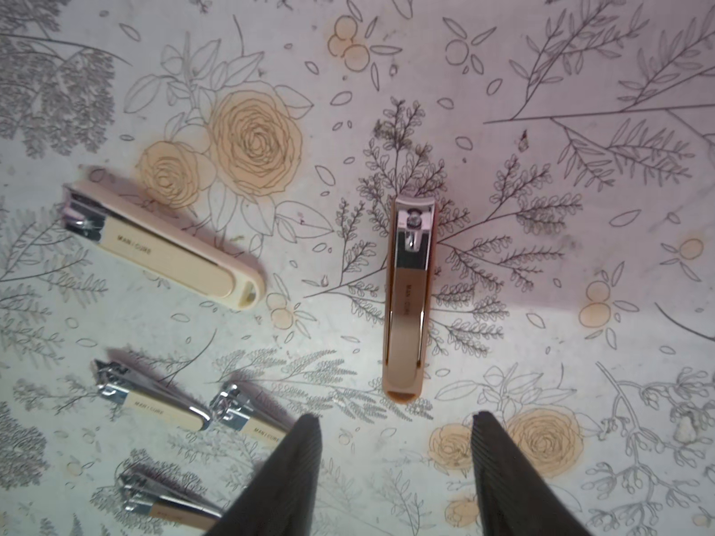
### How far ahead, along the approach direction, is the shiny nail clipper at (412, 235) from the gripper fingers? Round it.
4 cm

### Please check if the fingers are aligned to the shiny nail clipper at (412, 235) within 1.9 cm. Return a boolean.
false

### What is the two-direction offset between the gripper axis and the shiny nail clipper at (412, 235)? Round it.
right 1 cm / up 5 cm

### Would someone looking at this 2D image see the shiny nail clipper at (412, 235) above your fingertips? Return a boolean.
true

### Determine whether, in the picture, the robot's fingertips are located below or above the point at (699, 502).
above

